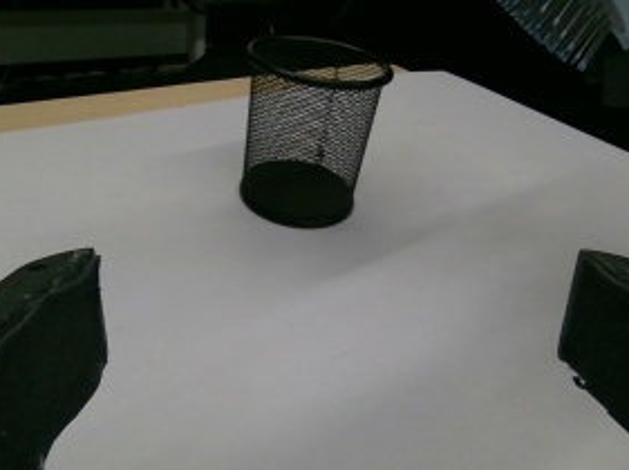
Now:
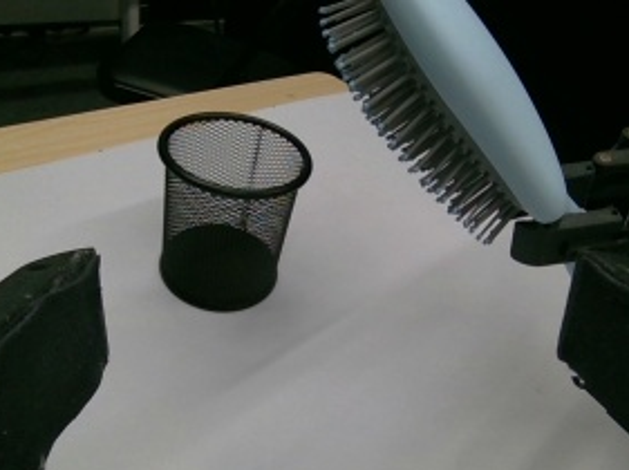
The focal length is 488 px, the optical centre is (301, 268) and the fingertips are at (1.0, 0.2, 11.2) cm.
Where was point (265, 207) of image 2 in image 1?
[349, 103]
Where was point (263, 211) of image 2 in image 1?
[346, 109]
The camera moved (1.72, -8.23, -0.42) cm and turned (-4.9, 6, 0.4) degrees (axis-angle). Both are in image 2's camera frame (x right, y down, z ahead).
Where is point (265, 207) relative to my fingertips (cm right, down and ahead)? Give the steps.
Match in image 1: (349, 103)
Lens distortion: small
With the camera's turn undone = (349, 103) rotated by (4.9, -6, -0.4) degrees = (297, 56)
Disparity in y = 56 - 207 = -151 px
Pixels from centre = 56 - 268 = -212 px
Depth = (focal length · move down - pixels from centre · move ahead) / disparity = (488 · (-8.23) - (-212) · (-0.42)) / (-151) = (-4016.24 - 89.04) / (-151) = -4105.28 / (-151) = 27.2 cm
Right of the camera = (x - centre x) · depth / focal length = (265 - 301) · 27.2 / 488 = -2.0 cm
Down from the camera = (y - centre y) · depth / focal length = (207 - 268) · 27.2 / 488 = -3.4 cm
From the fingertips = (right, down, depth) - fingertips = (-2.0, -3.4, 27.2) - (1.0, 0.2, 11.2) = (-3.0, -3.6, 16.0) cm
Is that point where the fingertips would close? no
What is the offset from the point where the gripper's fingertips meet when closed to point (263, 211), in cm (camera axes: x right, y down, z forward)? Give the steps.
Match in image 1: (346, 109)
Lens distortion: small
With the camera's turn undone = (346, 109) rotated by (4.9, -6, -0.4) degrees = (294, 62)
Disparity in y = 62 - 211 = -149 px
Pixels from centre = 62 - 268 = -206 px
Depth = (focal length · move down - pixels from centre · move ahead) / disparity = (488 · (-8.23) - (-206) · (-0.42)) / (-149) = (-4016.24 - 86.52) / (-149) = -4102.76 / (-149) = 27.5 cm
Right of the camera = (x - centre x) · depth / focal length = (263 - 301) · 27.5 / 488 = -2.1 cm
Down from the camera = (y - centre y) · depth / focal length = (211 - 268) · 27.5 / 488 = -3.2 cm
From the fingertips = (right, down, depth) - fingertips = (-2.1, -3.2, 27.5) - (1.0, 0.2, 11.2) = (-3.1, -3.4, 16.3) cm
Is that point where the fingertips would close? no
